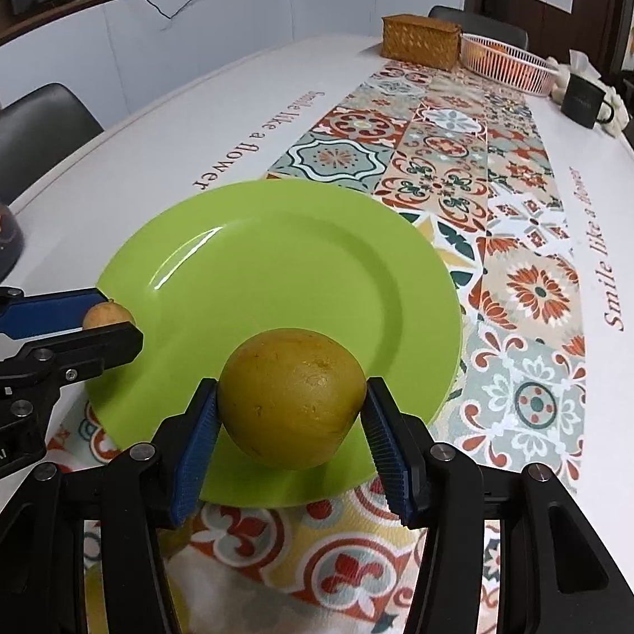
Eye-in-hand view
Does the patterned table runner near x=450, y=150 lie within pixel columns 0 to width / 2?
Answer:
no
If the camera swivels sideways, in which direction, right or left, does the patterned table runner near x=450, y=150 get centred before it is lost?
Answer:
right
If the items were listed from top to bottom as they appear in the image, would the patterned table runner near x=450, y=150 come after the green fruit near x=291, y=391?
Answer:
no
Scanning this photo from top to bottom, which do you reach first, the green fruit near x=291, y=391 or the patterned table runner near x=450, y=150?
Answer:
the patterned table runner
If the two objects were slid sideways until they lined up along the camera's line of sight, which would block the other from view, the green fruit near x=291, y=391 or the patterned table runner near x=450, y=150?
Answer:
the green fruit
